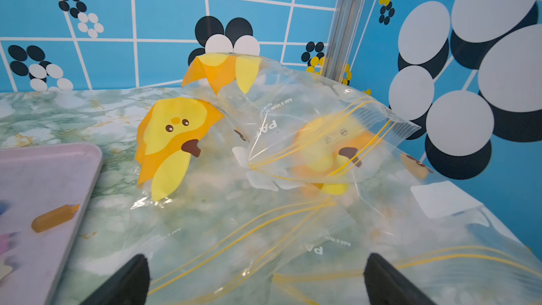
Relative to the jaws, the side-to-side position of the flat bag @ (x=263, y=237) is 1.1 centimetres right.
The axial distance from the jaws to the flat bag @ (x=263, y=237) is 8.3 centimetres.
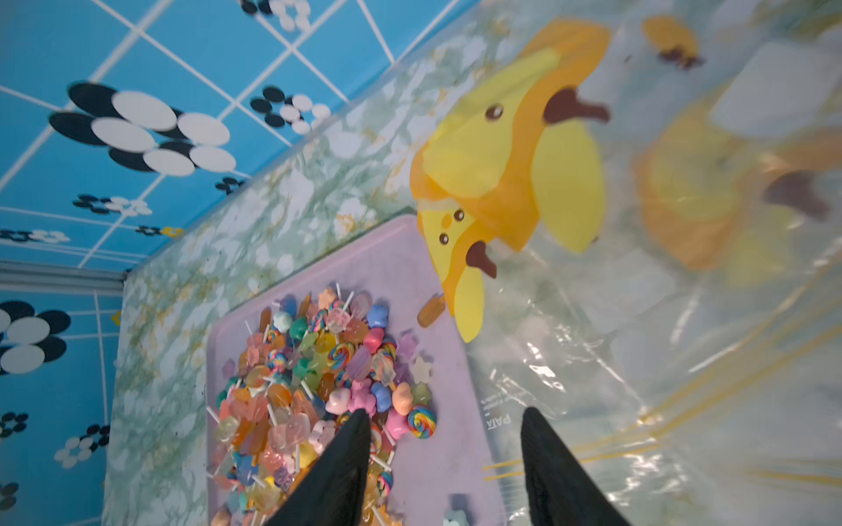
Relative to the jaws, the side-to-side position of the tray @ (x=447, y=455) is 0.7 centimetres right.
The axial distance from the jaws to the tray @ (x=447, y=455) is 8.1 centimetres.
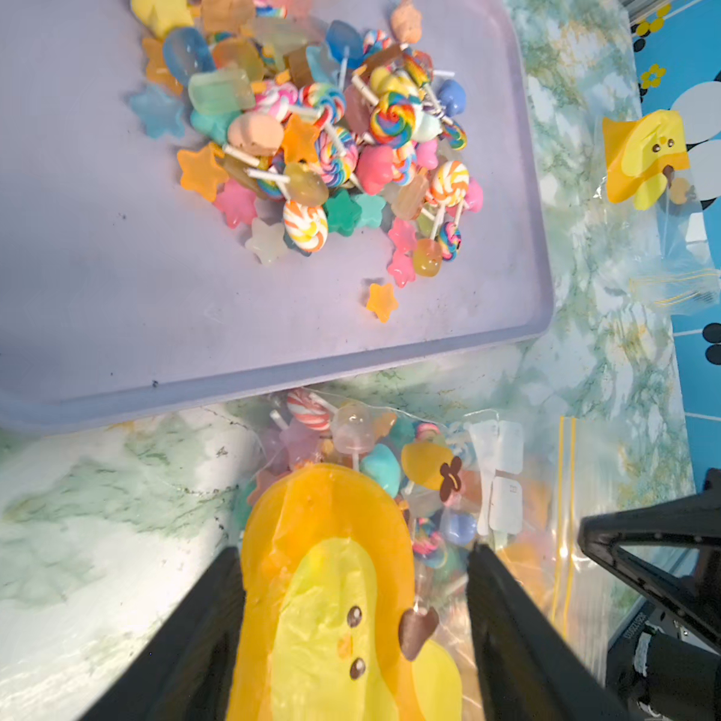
Relative to the jaws, the side-to-side position of the lilac tray @ (x=51, y=250) is 11.1 centimetres left.
The axial distance from the jaws to the ziploc bag @ (x=315, y=623) is 3.8 centimetres.
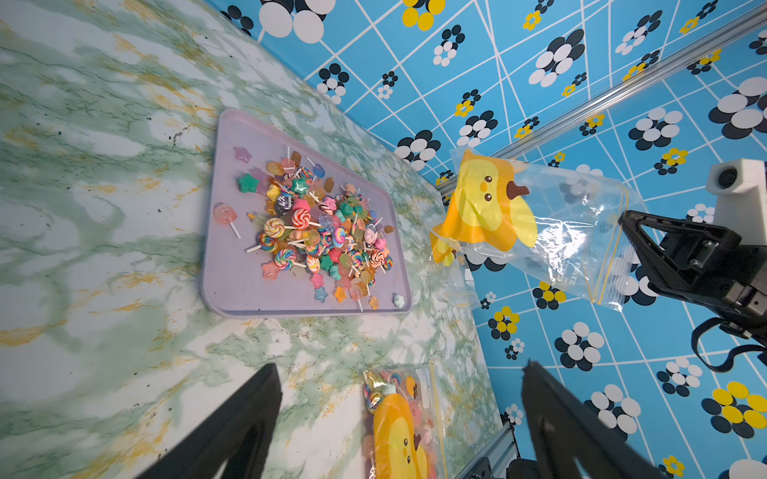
Relative to the jaws, the side-to-side position of the ziploc bag @ (x=551, y=232) is 16.8 centimetres right.
The axial distance from the jaws to the ziploc bag @ (x=551, y=232) is 19.3 centimetres.
